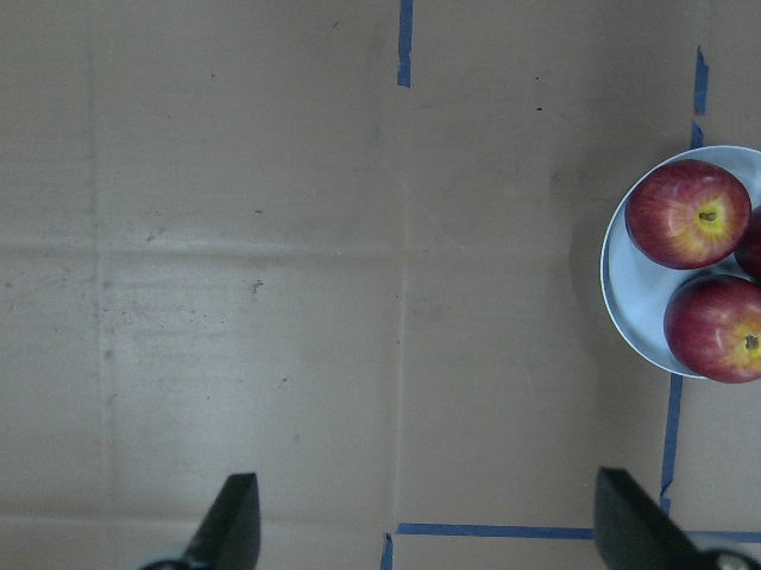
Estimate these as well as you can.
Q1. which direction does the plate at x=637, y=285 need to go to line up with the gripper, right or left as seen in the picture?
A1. left

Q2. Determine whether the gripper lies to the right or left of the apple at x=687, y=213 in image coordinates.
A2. left

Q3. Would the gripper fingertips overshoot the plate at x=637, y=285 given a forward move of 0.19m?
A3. no

